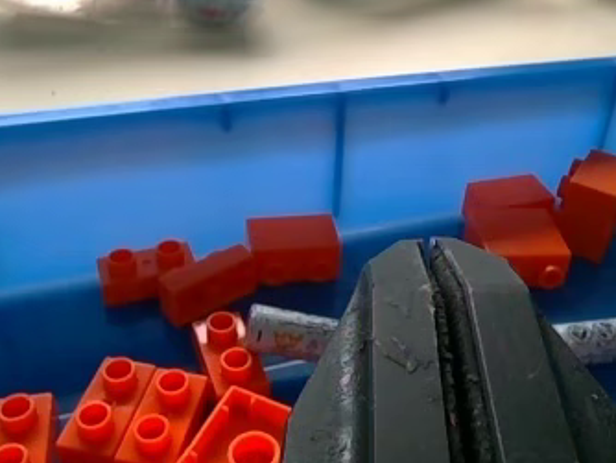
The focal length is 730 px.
(1) Is the surface at 15,126 nearer to the camera than the surface at 314,290, or the other way round?
Solution: The closer one is the surface at 15,126.
(2) Could you estimate how far the surface at 469,207 is from the camera?
Solution: Approximately 26.1cm.
(3) Depth-wise, the surface at 220,118 or the surface at 576,111: which comes first?
Solution: The surface at 220,118 is in front.
